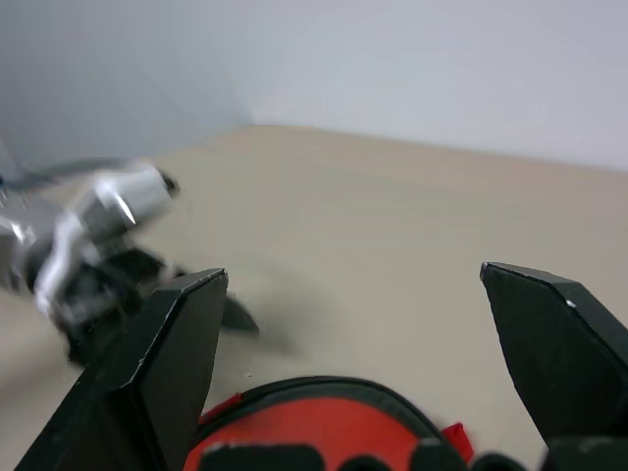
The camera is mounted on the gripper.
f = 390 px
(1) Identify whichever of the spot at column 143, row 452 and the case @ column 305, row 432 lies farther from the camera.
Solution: The case @ column 305, row 432
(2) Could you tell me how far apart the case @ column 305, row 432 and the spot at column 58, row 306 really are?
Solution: 0.160 m
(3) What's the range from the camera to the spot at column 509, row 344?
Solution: 0.089 m
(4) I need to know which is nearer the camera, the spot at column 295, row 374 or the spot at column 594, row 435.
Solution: The spot at column 594, row 435
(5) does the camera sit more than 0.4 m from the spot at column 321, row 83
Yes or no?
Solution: Yes
